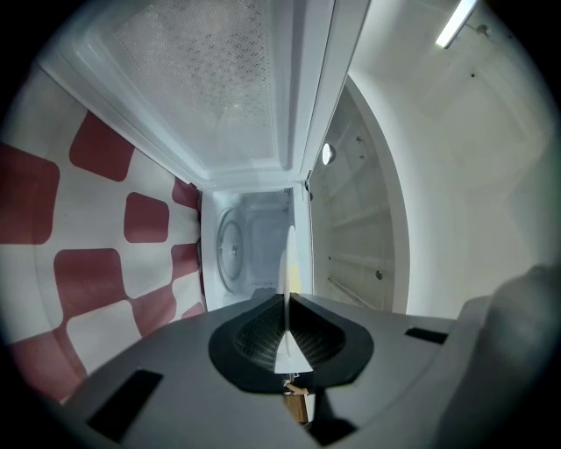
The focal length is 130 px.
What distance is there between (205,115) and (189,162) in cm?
9.1

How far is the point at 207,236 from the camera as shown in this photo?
10.34 inches

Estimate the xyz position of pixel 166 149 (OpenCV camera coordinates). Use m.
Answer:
(-0.157, -0.107, 0.132)

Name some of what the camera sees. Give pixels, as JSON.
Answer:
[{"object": "plate", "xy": [287, 259]}]

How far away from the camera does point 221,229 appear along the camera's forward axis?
300 mm

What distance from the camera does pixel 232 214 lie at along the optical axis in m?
0.370

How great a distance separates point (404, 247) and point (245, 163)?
1533mm

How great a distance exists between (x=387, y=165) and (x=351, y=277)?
3678mm

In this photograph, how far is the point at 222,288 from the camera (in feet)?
0.939

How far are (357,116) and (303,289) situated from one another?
4.257 metres

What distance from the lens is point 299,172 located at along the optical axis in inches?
8.82

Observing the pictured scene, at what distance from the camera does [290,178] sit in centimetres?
24.6

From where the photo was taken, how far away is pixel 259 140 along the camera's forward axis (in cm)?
16.0

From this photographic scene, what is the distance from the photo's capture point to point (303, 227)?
0.263 metres

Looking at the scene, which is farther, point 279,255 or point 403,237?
point 403,237

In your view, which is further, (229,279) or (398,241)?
(398,241)

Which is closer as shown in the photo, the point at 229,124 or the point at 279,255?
the point at 229,124

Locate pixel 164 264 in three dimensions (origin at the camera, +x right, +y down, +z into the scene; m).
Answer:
(-0.194, 0.061, 0.173)
